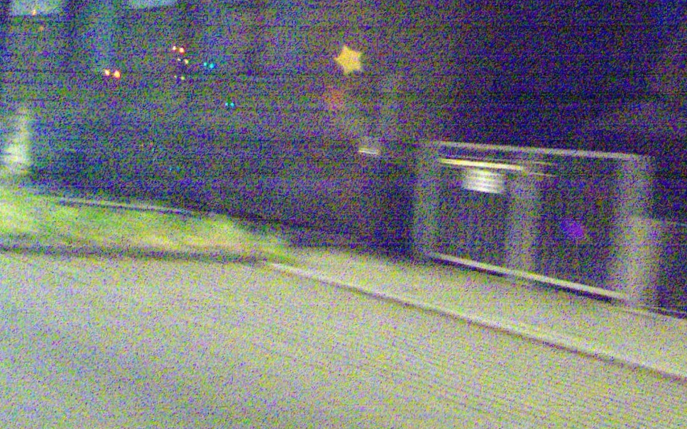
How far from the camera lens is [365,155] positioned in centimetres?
945

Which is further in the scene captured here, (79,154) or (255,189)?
(79,154)

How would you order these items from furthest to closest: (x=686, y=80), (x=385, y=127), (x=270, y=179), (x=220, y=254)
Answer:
1. (x=686, y=80)
2. (x=270, y=179)
3. (x=385, y=127)
4. (x=220, y=254)

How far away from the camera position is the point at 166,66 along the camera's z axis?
39.4 ft

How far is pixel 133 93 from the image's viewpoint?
12522mm

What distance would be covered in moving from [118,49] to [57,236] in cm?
575

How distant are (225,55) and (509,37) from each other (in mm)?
5192

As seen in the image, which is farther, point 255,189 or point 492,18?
point 492,18

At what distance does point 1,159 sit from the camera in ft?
49.3

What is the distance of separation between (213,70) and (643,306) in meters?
7.54

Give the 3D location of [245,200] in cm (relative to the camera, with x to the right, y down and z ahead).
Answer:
(-147, -22, 1094)

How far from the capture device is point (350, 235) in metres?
9.58

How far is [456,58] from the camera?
1131 centimetres

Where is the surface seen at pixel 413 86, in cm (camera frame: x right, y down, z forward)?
(105, -184, 1037)

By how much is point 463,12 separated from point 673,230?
16.4 ft

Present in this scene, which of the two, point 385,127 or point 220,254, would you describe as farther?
point 385,127

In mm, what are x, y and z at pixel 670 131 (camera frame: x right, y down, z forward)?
(5944, -1436, 12085)

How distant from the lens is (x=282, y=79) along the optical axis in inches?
407

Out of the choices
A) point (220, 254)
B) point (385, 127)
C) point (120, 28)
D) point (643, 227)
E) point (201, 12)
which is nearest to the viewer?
point (643, 227)

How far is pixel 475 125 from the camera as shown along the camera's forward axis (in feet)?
39.5

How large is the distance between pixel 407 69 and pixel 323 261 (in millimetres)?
3297

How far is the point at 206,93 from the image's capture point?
11.4 meters

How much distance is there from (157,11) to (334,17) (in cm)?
385
